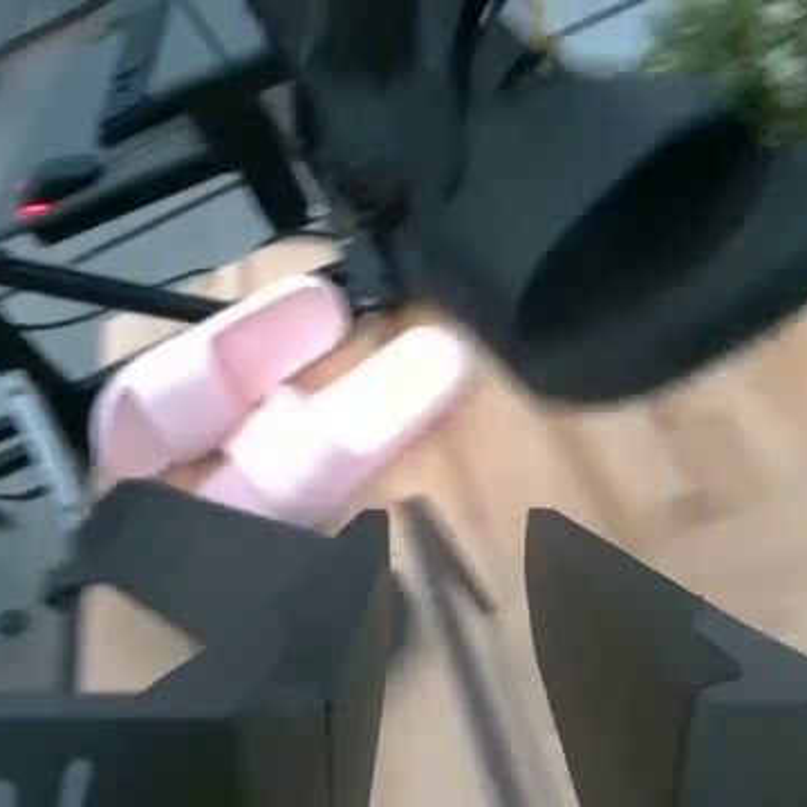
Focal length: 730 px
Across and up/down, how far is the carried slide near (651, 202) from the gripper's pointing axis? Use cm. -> Right: 6.1 cm and up: 3.8 cm
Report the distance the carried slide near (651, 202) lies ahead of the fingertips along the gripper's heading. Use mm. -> 116 mm
